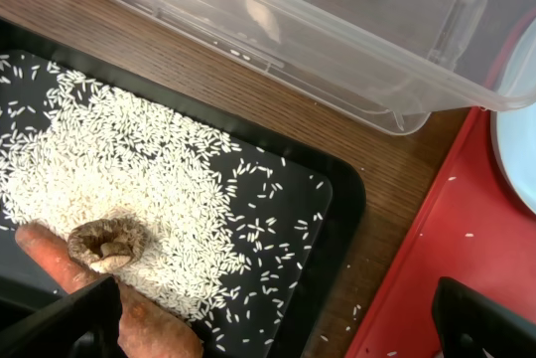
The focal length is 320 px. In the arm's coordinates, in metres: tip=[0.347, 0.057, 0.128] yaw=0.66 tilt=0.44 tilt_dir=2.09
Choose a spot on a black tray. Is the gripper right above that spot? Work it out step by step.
Black tray: pixel (343, 199)
Going straight down, the gripper lands at: (265, 222)
Error right in the picture ≈ 0.056 m
Error up in the picture ≈ 0.017 m
Picture right, in the arm's axes = (cos(yaw), sin(yaw)) = (cos(0.66), sin(0.66)) = (0.790, 0.613)
Picture up, in the arm's axes = (-sin(yaw), cos(yaw)) = (-0.613, 0.790)
Move = error right · picture right + error up · picture up = 0.056 · (0.790, 0.613) + 0.017 · (-0.613, 0.790) = (0.034, 0.048) m
Target = tip + move = (0.347, 0.057) + (0.034, 0.048) = (0.381, 0.105) m
Distance to move = √(0.034² + 0.048²) = 0.059 m
Lined up (within 0.02 m)? 0.059 ≥ 0.02, so no
